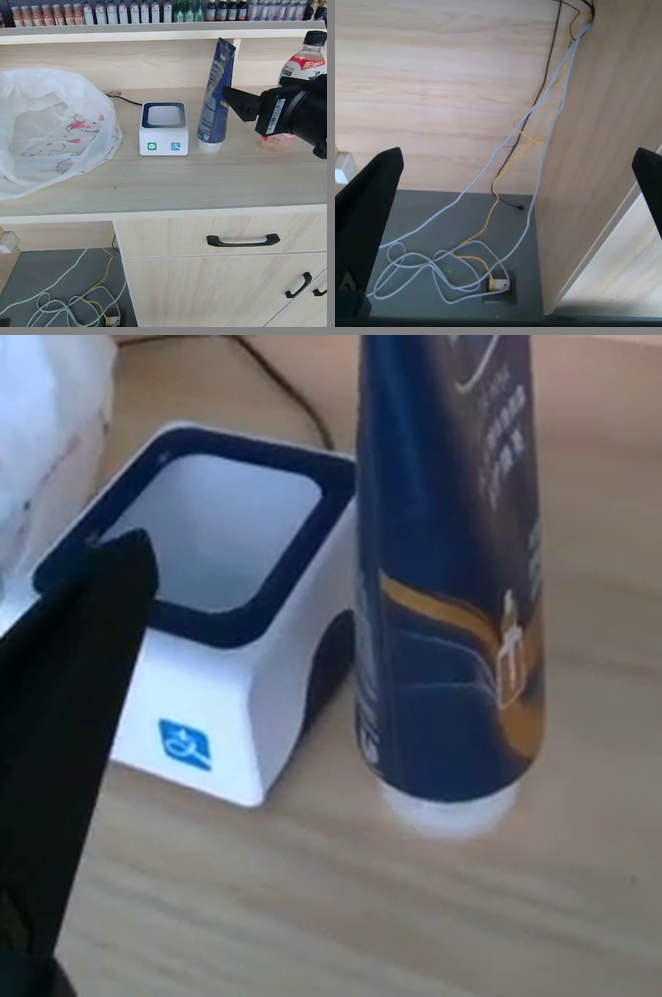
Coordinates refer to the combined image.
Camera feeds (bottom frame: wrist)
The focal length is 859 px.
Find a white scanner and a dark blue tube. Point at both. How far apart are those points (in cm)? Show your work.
White scanner: at (208, 604), depth ≈ 26.5 cm
Dark blue tube: at (442, 486), depth ≈ 16.6 cm
Offset across the image ≈ 7.3 cm
Depth offset = 26.5 − 16.6 = 9.9 cm
Total distance = √(offset across the image² + depth offset²) = √(7.3² + 9.9²) = 12.3 cm
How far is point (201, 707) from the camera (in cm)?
25.0
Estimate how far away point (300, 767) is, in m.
0.291
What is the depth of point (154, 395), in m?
0.494
